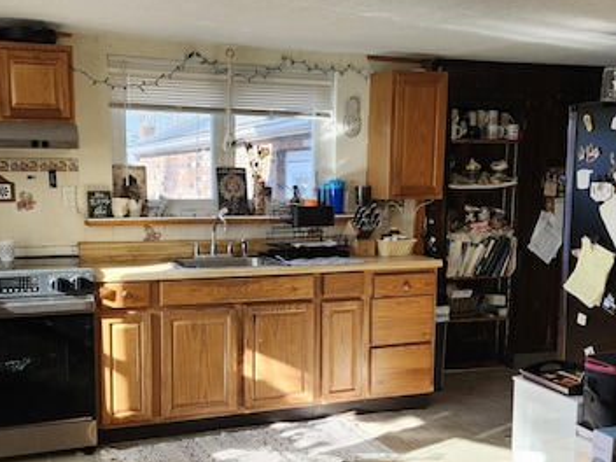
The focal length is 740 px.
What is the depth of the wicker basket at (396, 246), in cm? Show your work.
Endpoints: (377, 247), (414, 245)
Physical span ~ 25.1 cm
Apparent span = sqrt((414 - 377)**2 + (247 - 245)**2) = 37 px
Distance = focal length * physical span / apparent span = 740 * 25.1 / 37 = 502.0 cm
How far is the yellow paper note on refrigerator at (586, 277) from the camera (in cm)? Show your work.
Endpoints: (600, 245), (579, 301)
Physical span ~ 31.7 cm
Apparent span = sqrt((600 - 579)**2 + (301 - 245)**2) = 60 px
Distance = focal length * physical span / apparent span = 740 * 31.7 / 60 = 391.0 cm
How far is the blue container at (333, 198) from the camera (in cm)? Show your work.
Endpoints: (336, 178), (336, 213)
Physical span ~ 24.0 cm
Apparent span = 213 - 178 = 35 px
Distance = focal length * physical span / apparent span = 740 * 24.0 / 35 = 507.4 cm
